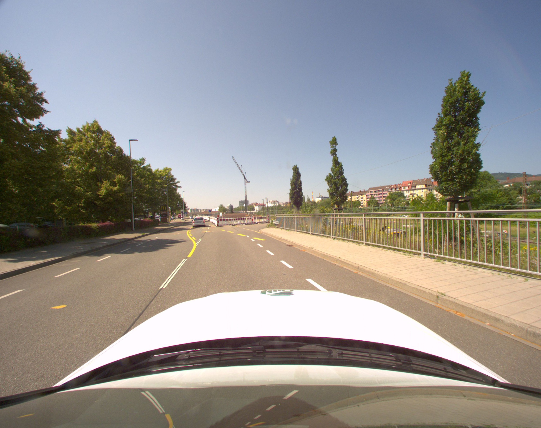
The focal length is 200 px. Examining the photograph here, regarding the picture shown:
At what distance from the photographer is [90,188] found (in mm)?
18923

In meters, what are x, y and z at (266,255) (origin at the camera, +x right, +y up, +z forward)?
(-0.31, -1.56, 7.56)

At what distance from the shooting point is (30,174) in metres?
9.96

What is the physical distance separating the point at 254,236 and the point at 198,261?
696 cm

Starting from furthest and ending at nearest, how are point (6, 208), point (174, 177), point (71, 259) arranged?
point (174, 177) > point (6, 208) > point (71, 259)

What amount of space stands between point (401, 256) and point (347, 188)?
8.12m

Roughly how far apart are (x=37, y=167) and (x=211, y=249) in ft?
32.6

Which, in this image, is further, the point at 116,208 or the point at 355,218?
the point at 116,208

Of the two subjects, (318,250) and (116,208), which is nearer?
(318,250)

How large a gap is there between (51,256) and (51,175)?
492cm

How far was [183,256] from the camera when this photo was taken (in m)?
7.67

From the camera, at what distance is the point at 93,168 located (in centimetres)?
1953

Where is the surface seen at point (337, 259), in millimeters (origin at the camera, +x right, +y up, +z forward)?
(1972, -1428, 6277)

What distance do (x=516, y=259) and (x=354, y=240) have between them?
15.1ft

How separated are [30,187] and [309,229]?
51.1 ft

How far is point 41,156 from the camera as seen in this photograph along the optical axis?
10.7 meters

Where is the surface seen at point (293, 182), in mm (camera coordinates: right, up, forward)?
(1930, 2923, 20147)

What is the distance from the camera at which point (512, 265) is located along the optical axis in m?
4.58

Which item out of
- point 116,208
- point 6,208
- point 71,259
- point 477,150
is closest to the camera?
point 477,150

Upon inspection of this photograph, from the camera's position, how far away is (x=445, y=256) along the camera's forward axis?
17.3 feet

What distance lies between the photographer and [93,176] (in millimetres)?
19746

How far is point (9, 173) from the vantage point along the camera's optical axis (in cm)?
910

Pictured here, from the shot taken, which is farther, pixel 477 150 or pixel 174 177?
pixel 174 177
